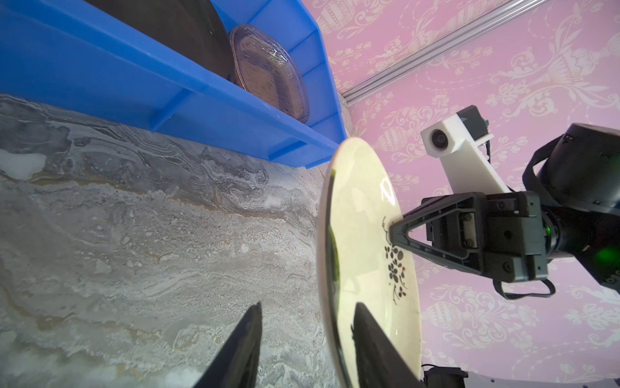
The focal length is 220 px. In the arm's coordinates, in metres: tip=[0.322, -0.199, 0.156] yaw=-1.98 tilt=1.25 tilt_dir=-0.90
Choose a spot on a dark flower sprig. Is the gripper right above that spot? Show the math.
Dark flower sprig: at (396, 265)
Going straight down, the gripper lands at: (307, 313)
Error right in the picture ≈ 0.130 m
Error up in the picture ≈ 0.041 m
Picture right, in the arm's axes = (cos(yaw), sin(yaw)) = (cos(-1.98), sin(-1.98)) = (-0.398, -0.917)
Picture up, in the arm's axes = (-sin(yaw), cos(yaw)) = (0.917, -0.398)
Move = error right × picture right + error up × picture up = 0.130 × (-0.398, -0.917) + 0.041 × (0.917, -0.398) = (-0.014, -0.136) m
Target = tip + move = (0.322, -0.199) + (-0.014, -0.136) = (0.308, -0.335) m
Distance to move = √((-0.014)² + (-0.136)²) = 0.137 m
Lined up (within 0.02 m)? 0.137 ≥ 0.02, so no
